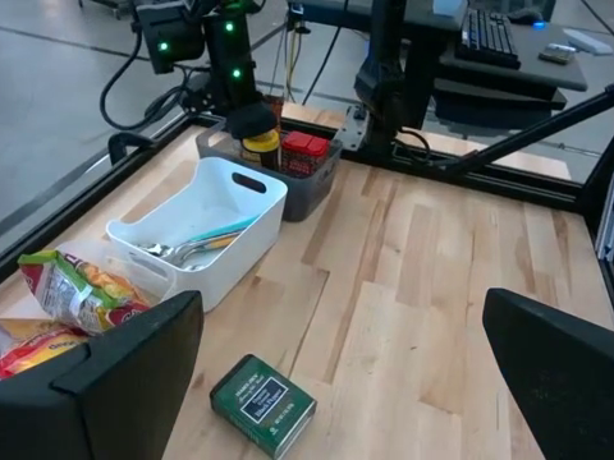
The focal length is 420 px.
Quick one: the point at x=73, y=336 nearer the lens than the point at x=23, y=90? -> Yep.
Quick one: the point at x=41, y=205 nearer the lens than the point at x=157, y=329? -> Nope.
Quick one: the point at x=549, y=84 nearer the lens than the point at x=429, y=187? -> Nope.
